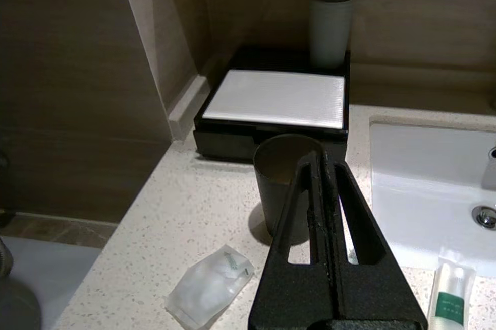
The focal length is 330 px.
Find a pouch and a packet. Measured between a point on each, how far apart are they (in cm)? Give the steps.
Pouch: pixel (209, 291), depth ≈ 32.3 cm
Packet: pixel (448, 306), depth ≈ 31.5 cm
Difference across the image ≈ 23.3 cm
Depth difference = 32.3 − 31.5 = 0.8 cm
Total distance = √(difference across the image² + depth difference²) = √(23.3² + 0.8²) = 23.3 cm
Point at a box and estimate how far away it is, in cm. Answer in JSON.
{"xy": [272, 99], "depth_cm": 48.2}
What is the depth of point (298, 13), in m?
0.576
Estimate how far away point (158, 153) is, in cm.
54.9
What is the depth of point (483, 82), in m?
0.609
